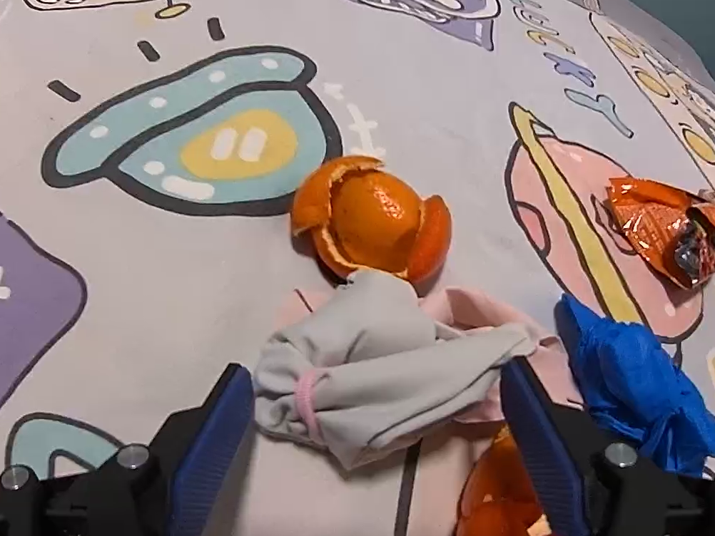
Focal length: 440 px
width (the orange peel at (x=365, y=218)) (centimeters): 4.5
measured distance the orange peel at (x=365, y=218) to the cartoon bedspread at (x=52, y=189) (centimeters): 14.2
camera-to-orange peel at (x=365, y=218) distance (centimeters): 16.4
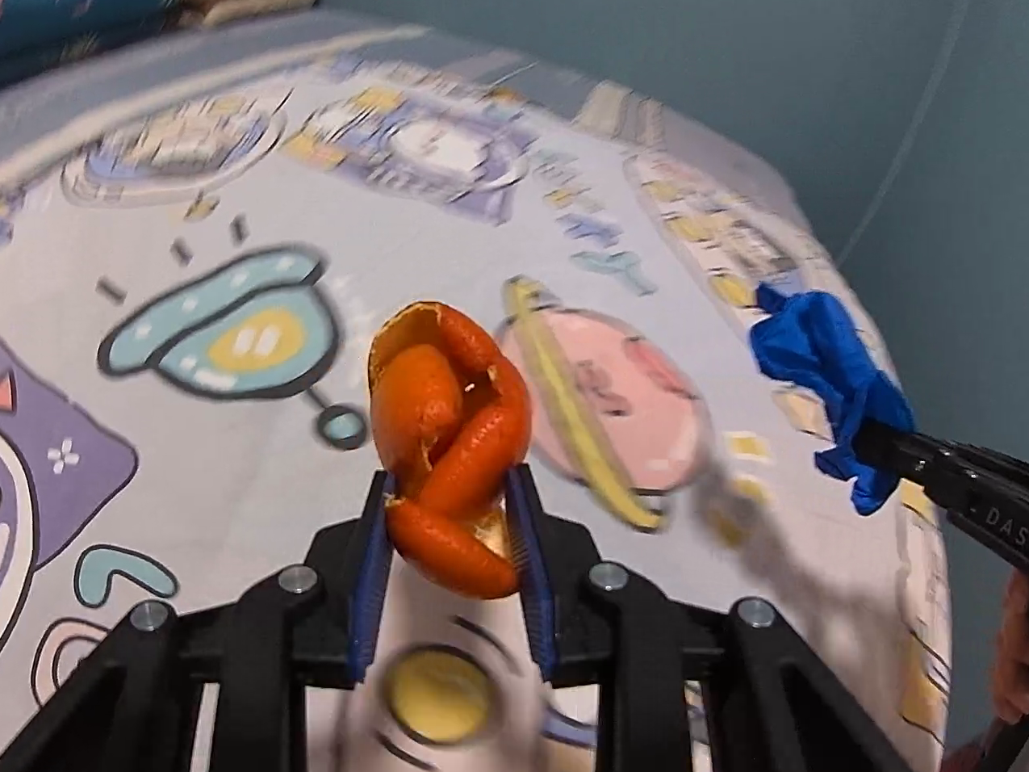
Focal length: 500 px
width (the curled orange peel at (x=450, y=401)) (centimeters): 3.8
measured distance the curled orange peel at (x=450, y=401) to the cartoon-print bed sheet at (x=87, y=391) (centimeters): 22.7
camera-to-curled orange peel at (x=450, y=401) distance (centimeters): 12.3
